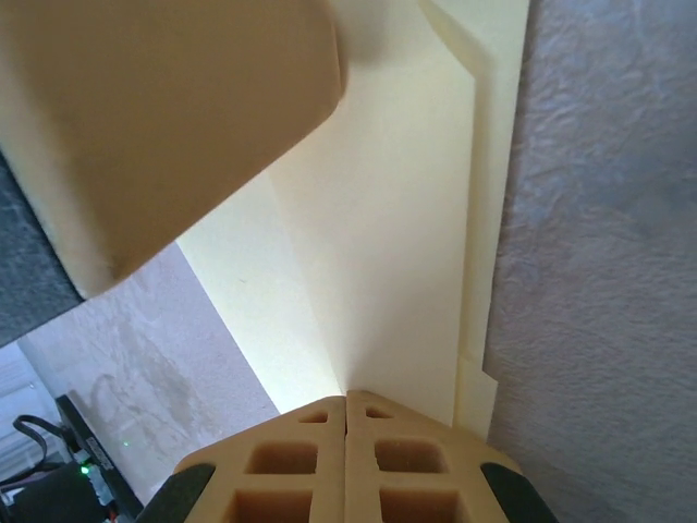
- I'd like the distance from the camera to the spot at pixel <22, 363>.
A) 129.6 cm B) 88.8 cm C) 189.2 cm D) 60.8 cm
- D)
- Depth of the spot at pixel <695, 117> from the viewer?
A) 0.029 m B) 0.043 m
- B)
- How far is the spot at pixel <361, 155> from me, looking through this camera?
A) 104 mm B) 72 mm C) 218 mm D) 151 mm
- B)
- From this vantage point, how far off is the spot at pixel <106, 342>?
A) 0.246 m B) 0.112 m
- A)
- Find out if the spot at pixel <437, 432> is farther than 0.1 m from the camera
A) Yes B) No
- B)
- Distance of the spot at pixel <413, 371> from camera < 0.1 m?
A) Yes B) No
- A)
